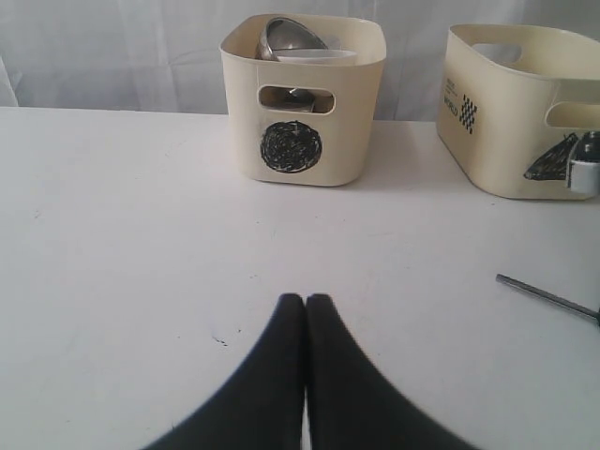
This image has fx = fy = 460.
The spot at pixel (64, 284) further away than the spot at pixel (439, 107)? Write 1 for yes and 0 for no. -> 0
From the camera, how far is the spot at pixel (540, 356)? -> 363 mm
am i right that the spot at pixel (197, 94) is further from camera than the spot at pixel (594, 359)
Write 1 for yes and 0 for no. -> 1
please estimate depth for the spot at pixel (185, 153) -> 676 mm
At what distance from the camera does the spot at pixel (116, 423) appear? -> 304 mm
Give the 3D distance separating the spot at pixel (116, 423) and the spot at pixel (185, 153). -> 433 mm
